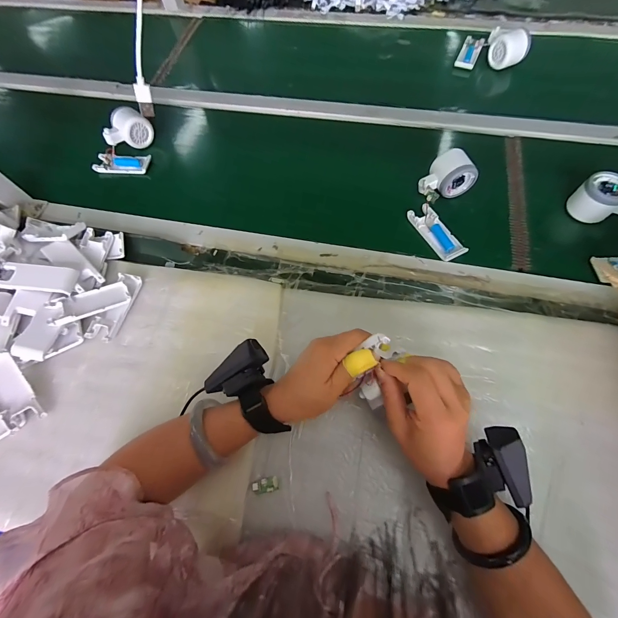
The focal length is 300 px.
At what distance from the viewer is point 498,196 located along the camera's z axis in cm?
51.4

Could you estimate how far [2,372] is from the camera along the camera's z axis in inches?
15.11

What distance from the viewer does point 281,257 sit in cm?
47.8

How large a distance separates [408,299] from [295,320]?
0.540 ft

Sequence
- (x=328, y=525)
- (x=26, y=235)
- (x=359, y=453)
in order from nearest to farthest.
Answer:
1. (x=328, y=525)
2. (x=359, y=453)
3. (x=26, y=235)

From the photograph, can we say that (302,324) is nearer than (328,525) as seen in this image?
No

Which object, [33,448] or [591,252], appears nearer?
[33,448]

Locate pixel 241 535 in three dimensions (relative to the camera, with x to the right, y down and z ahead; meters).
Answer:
(-0.072, 0.245, 0.332)

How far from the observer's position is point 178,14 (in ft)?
2.66

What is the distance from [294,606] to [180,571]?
94 millimetres

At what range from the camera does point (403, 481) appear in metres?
0.35

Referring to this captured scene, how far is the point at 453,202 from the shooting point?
535 millimetres

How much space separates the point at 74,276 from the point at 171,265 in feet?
0.42

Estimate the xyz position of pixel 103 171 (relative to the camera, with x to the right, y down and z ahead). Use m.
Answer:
(-0.386, -0.259, 0.574)

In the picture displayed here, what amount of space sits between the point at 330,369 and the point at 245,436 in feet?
0.39

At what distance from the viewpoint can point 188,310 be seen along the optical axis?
0.43 m

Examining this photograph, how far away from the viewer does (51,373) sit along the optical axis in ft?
1.40

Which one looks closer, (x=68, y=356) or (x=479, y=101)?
(x=68, y=356)

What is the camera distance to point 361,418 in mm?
381

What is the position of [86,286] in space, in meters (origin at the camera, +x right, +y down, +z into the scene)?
(-0.335, -0.034, 0.461)

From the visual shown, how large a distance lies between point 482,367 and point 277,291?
0.969 feet

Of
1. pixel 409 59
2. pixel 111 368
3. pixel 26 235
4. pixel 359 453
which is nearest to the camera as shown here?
pixel 359 453

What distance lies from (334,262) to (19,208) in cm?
53.8
